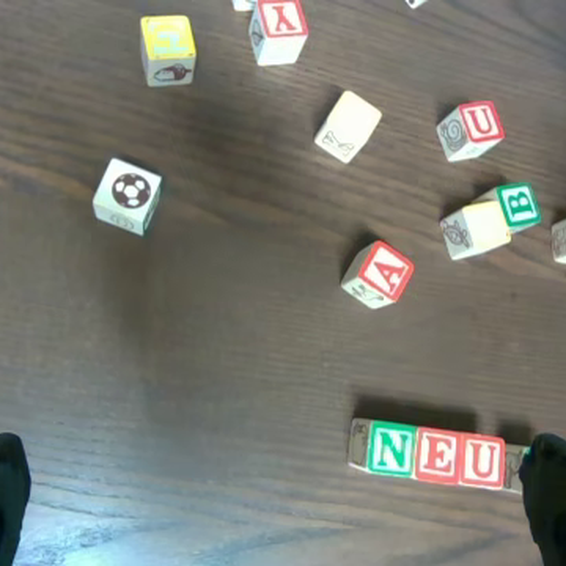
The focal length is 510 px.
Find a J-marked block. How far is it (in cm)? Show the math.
Location: (167, 36)
Opposite edges: (142, 52), (195, 49)
Size in pixels = √((195 - 142)² + (52 - 49)²) = 53 px
Real size ≈ 3.2 cm
Depth = focal length × real size / size in pixels = 510 × 3.2 / 53 = 30.8 cm
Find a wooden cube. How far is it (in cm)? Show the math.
Location: (341, 135)
Opposite edges: (331, 152), (365, 101)
Size in pixels = √((365 - 331)² + (152 - 101)²) = 61 px
Real size ≈ 4.0 cm
Depth = focal length × real size / size in pixels = 510 × 4.0 / 61 = 33.4 cm
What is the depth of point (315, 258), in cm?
34.1
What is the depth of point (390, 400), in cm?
33.3
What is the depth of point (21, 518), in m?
0.10
